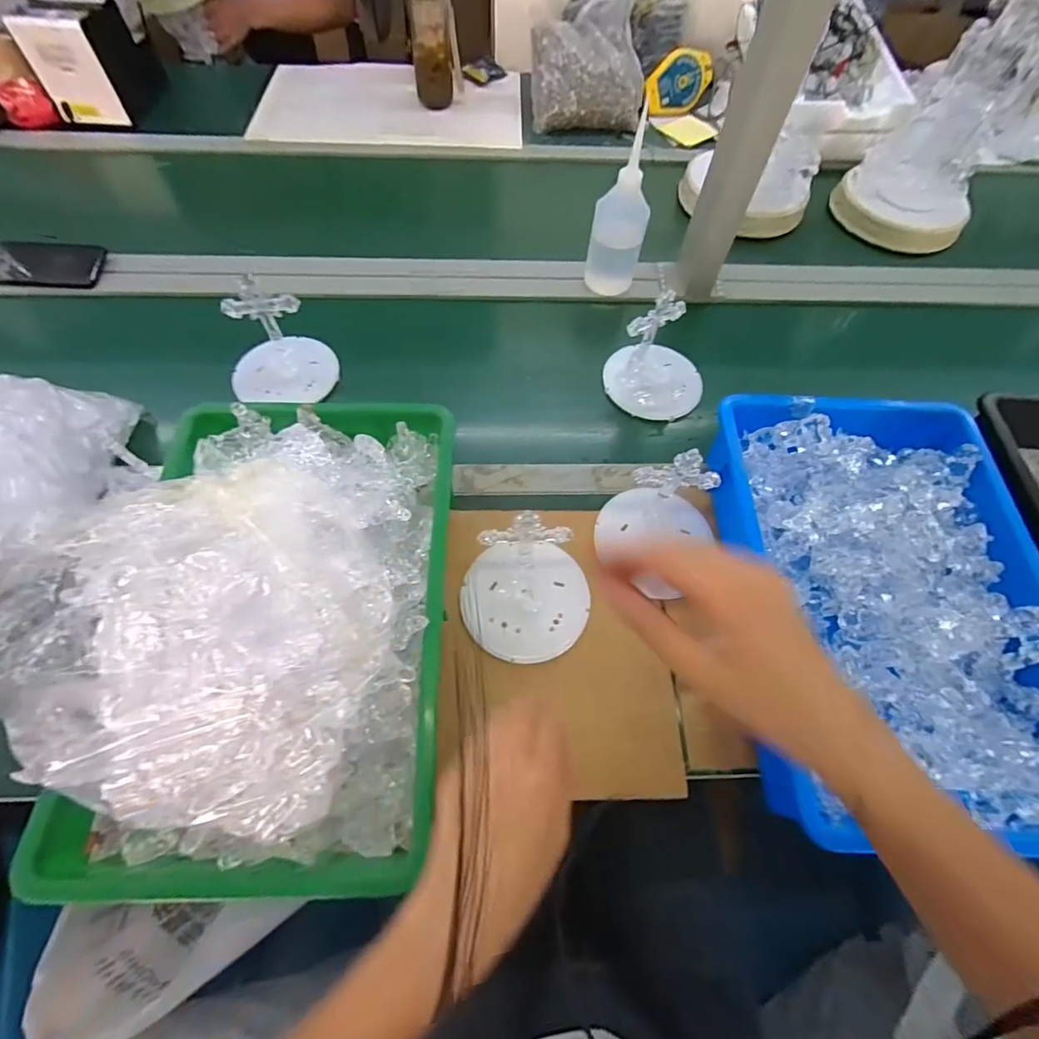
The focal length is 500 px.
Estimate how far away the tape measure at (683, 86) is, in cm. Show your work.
Endpoints: (679, 47), (679, 115)
Physical size ≈ 14.0 cm
Size in the image = 115 - 47 = 68 px
Depth = focal length × physical size / size in the image = 500 × 14.0 / 68 = 102.9 cm
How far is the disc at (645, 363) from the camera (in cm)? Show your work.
Endpoints: (659, 269), (659, 421)
Physical size ≈ 19.3 cm
Size in the image = 421 - 269 = 152 px
Depth = focal length × physical size / size in the image = 500 × 19.3 / 152 = 63.5 cm
